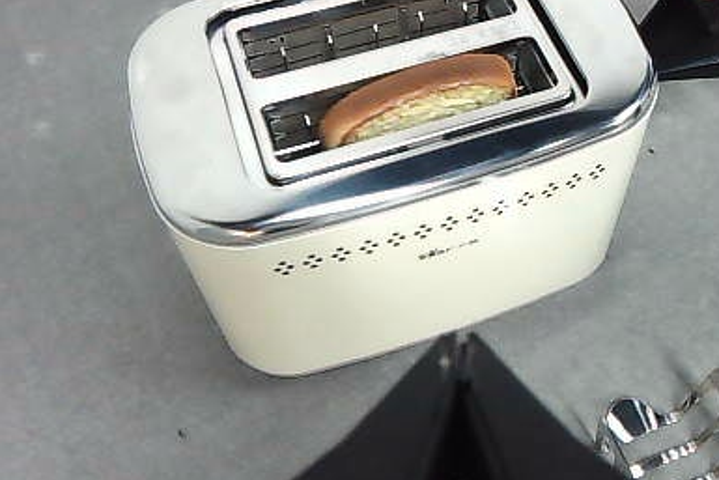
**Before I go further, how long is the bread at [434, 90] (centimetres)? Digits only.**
10

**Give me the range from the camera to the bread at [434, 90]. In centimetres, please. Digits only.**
39

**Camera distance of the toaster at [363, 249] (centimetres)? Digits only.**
39

